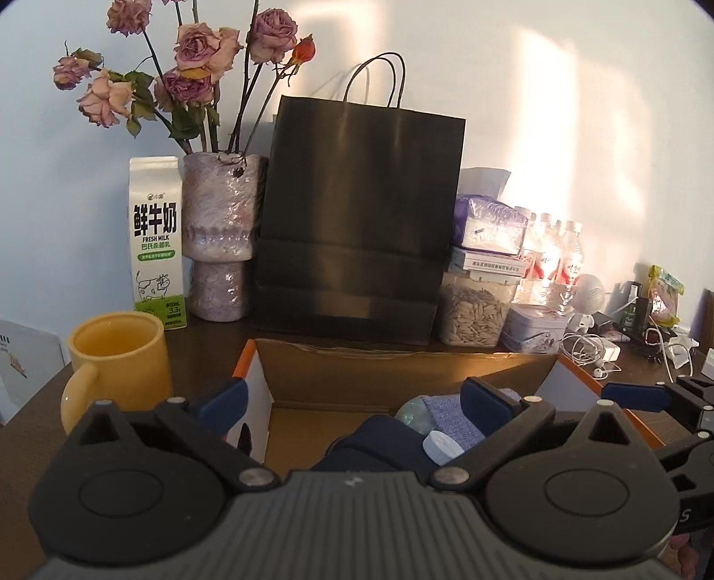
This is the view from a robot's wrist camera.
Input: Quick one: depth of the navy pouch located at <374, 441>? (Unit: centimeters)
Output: about 17.7 cm
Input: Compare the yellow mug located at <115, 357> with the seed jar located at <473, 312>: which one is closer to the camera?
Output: the yellow mug
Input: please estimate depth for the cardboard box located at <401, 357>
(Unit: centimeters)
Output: about 29.7 cm
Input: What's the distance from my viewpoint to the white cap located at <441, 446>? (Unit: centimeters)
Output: about 18.5 cm
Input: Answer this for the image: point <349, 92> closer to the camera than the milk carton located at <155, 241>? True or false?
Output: false
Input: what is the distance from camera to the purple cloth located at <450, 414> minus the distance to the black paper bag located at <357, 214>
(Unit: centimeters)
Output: about -20.7 cm
